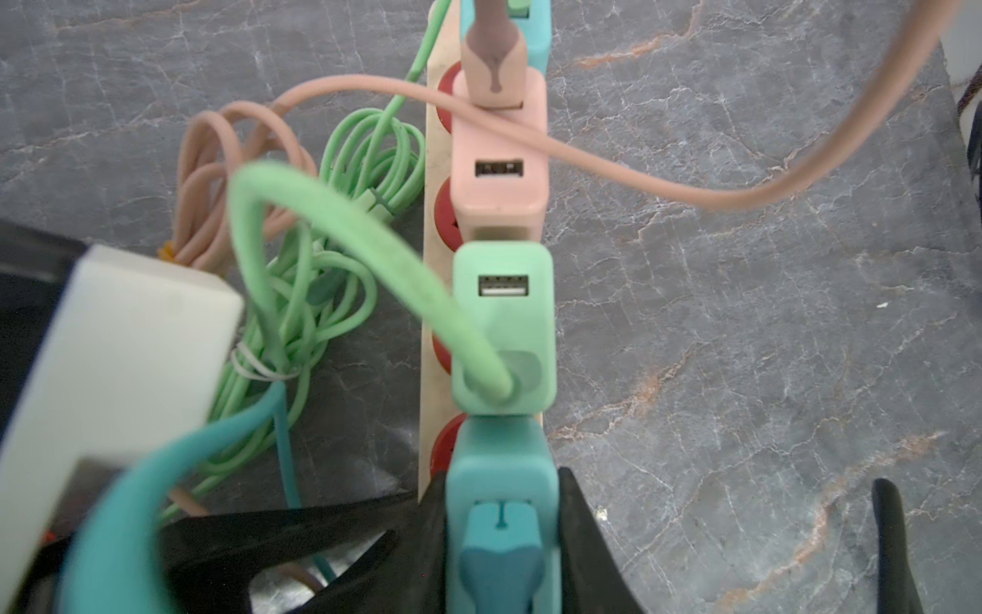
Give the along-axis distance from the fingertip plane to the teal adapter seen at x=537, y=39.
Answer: 4.2 cm
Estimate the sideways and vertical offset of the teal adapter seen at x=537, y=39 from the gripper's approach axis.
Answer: right 0.9 cm / up 10.3 cm
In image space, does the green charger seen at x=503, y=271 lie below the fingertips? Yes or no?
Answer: no
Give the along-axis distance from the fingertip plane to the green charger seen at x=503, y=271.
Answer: 1.2 cm
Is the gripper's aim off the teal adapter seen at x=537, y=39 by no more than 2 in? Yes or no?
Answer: no
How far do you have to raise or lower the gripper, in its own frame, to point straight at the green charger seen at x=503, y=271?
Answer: up 5.7 cm
